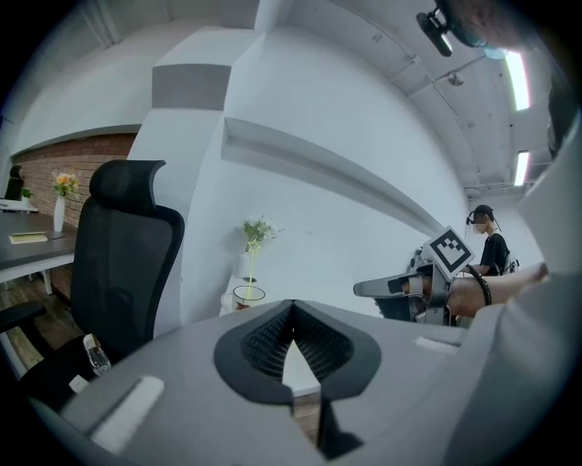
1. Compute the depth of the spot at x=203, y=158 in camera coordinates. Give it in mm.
443 millimeters
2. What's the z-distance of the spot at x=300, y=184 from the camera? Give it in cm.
76.6 centimeters
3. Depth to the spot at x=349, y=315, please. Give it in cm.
7.7 centimeters
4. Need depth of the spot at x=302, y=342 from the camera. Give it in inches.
3.4 inches
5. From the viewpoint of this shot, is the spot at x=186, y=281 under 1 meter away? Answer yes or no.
yes
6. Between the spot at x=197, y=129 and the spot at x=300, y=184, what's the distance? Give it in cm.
57.8 centimeters
